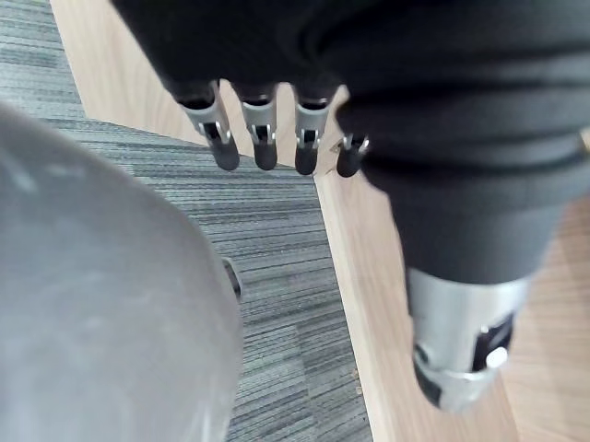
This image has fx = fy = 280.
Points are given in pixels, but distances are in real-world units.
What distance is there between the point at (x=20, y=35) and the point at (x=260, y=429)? 761 millimetres
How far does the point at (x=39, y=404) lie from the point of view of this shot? 37 millimetres
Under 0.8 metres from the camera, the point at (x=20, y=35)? yes
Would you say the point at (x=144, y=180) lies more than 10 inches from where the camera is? yes
